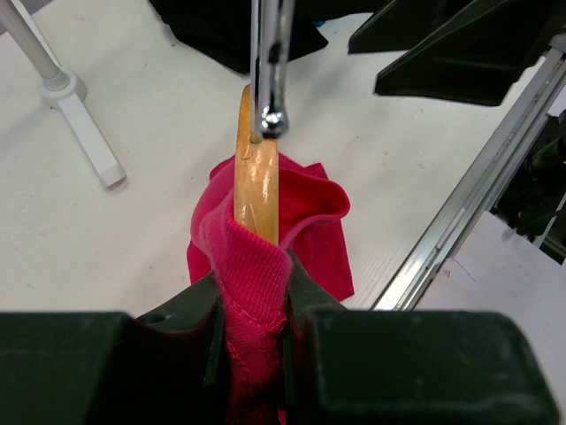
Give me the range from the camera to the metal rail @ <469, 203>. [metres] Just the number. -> 0.486
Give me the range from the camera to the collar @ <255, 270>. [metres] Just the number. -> 0.085
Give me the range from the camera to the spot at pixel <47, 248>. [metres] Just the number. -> 0.443
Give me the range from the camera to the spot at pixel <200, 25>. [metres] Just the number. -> 0.528
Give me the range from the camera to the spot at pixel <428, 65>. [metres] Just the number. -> 0.205
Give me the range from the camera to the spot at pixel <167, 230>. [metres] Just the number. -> 0.457
